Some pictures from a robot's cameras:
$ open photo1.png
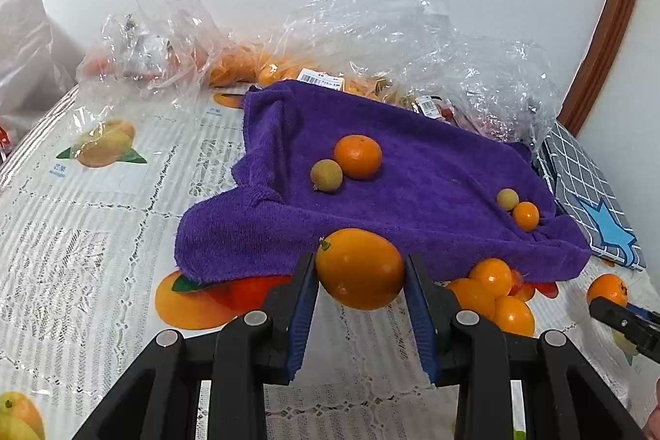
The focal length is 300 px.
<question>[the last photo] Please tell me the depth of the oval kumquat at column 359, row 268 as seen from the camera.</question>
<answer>Roughly 11cm.</answer>
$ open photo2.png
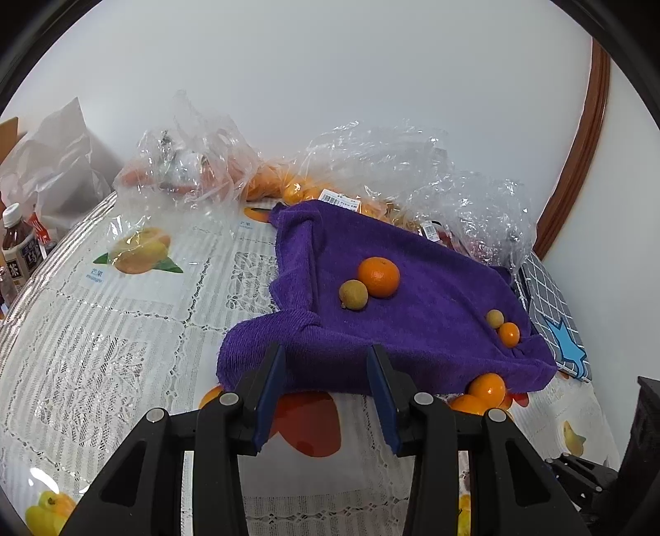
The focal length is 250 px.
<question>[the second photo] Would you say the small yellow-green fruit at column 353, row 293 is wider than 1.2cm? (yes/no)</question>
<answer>Yes.</answer>
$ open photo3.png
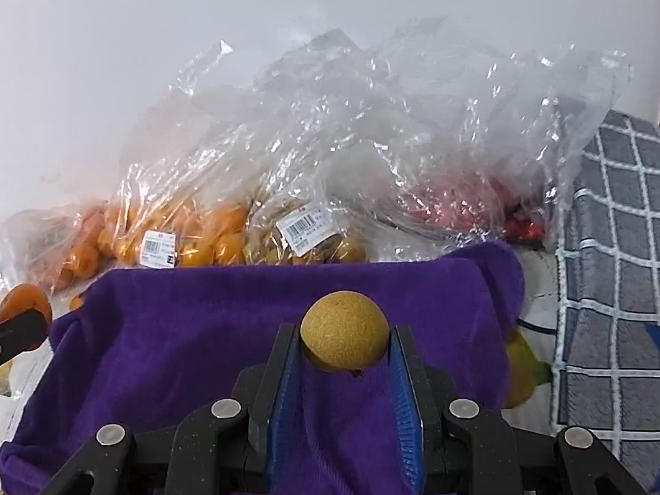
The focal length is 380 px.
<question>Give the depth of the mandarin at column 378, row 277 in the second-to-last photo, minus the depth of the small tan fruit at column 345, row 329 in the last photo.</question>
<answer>12cm.</answer>
